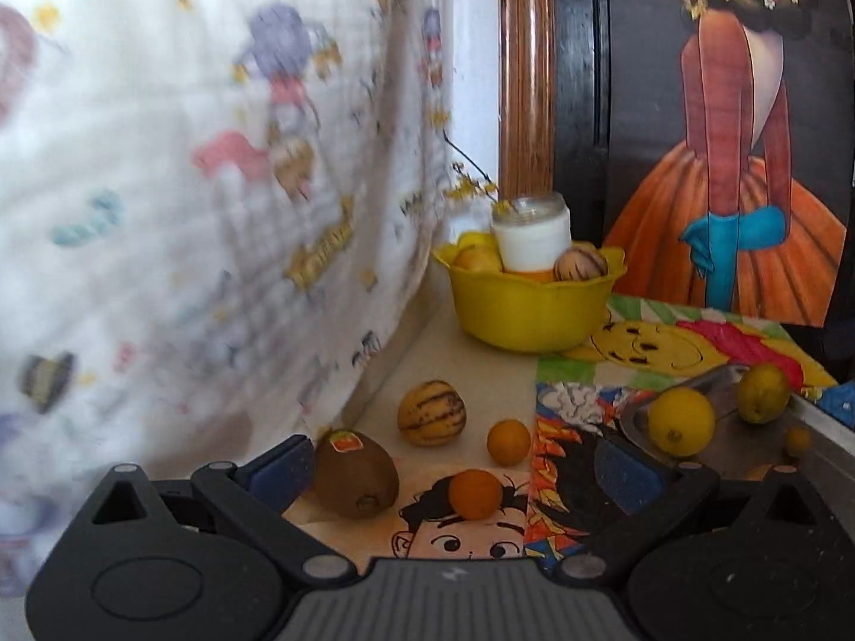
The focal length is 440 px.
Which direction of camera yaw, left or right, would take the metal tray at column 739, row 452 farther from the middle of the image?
left
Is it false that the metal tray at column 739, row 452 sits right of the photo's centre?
no
